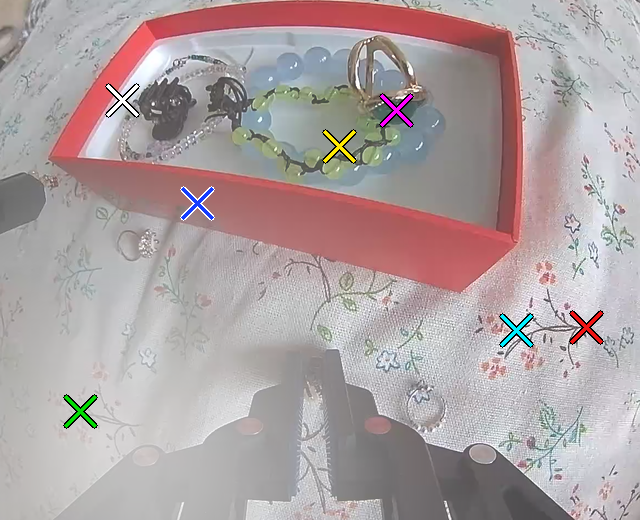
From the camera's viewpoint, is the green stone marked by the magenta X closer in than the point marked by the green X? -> yes
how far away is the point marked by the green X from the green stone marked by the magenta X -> roughly 190 millimetres
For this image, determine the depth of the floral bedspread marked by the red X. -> roughly 115 millimetres
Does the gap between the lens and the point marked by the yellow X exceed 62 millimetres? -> yes
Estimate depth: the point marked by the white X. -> roughly 134 millimetres
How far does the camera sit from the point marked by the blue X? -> roughly 113 millimetres
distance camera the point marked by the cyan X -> roughly 117 millimetres
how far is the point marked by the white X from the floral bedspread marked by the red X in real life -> roughly 244 millimetres
